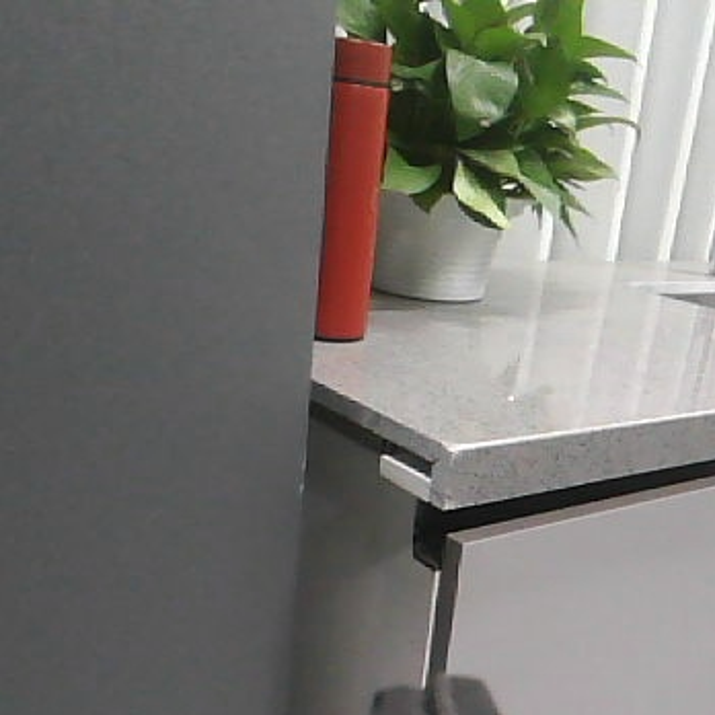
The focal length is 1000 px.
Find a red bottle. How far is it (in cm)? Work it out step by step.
Pixel: (358, 111)
Edge pixels: (343, 339), (364, 42)
Size in pixels = sqrt((364 - 343)^2 + (339 - 42)^2) = 298 px
Actual size ≈ 23.0 cm
Depth = focal length * actual size / size in pixels = 1000 * 23.0 / 298 = 77.2 cm
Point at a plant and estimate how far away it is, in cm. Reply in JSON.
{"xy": [496, 81], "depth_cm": 91.5}
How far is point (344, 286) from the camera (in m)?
0.830
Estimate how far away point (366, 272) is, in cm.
84.3
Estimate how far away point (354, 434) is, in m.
0.697
